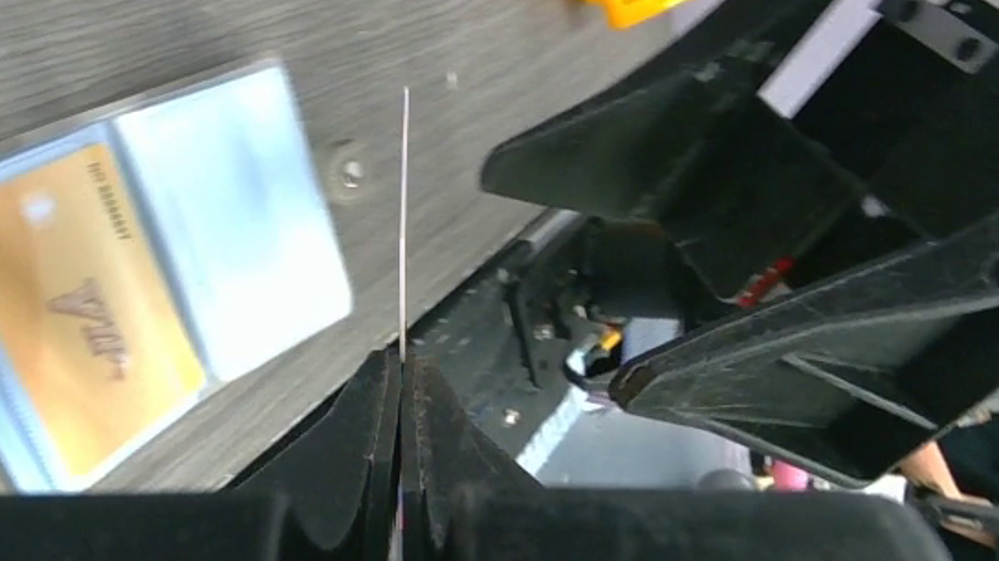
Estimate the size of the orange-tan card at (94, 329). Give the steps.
Real span: about 8.6 cm
Edge pixels: (18, 176), (146, 433)
Span in the image = sqrt((146 - 18)^2 + (433 - 176)^2) = 287 px
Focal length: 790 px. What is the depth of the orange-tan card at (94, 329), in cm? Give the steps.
Depth = focal length * real span / span in the image = 790 * 8.6 / 287 = 23.7 cm
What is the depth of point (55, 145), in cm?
22.3
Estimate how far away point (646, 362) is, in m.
0.161
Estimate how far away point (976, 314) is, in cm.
17.5
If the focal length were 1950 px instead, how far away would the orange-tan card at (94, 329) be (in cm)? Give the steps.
Depth = focal length * real span / span in the image = 1950 * 8.6 / 287 = 58.4 cm
